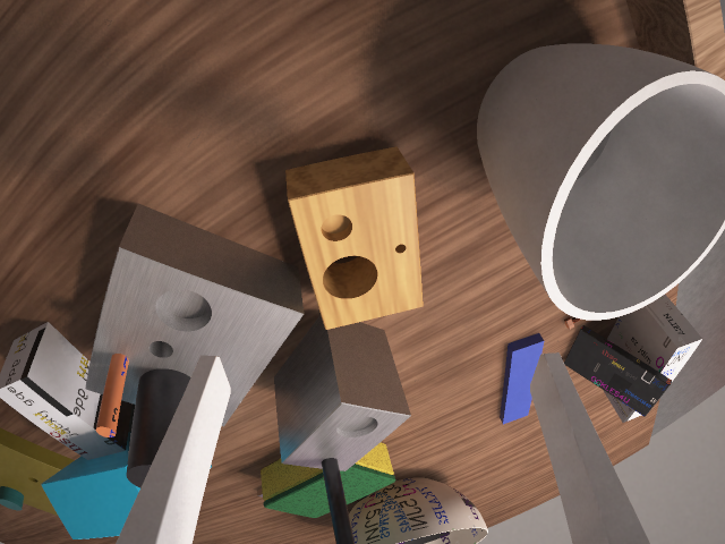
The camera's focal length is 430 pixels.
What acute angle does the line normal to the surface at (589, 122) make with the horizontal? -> roughly 2°
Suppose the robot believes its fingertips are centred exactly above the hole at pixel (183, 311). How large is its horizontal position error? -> roughly 3.3 inches
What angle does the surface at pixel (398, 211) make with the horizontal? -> roughly 0°
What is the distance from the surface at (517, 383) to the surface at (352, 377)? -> roughly 7.2 inches
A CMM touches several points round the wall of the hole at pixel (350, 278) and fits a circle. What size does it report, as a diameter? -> roughly 1.0 inches
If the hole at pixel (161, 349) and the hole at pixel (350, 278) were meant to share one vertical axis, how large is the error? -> roughly 4.0 inches
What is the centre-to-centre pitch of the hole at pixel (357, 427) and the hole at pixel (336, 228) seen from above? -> roughly 4.0 inches
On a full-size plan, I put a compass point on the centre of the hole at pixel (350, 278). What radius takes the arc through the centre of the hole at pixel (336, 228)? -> roughly 1.2 inches
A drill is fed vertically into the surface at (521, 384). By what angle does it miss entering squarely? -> roughly 0°
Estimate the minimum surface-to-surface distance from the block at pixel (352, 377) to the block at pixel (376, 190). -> roughly 0.5 inches
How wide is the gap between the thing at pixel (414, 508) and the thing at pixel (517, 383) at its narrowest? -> roughly 4.0 inches
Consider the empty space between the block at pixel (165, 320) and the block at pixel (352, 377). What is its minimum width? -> roughly 1.1 inches
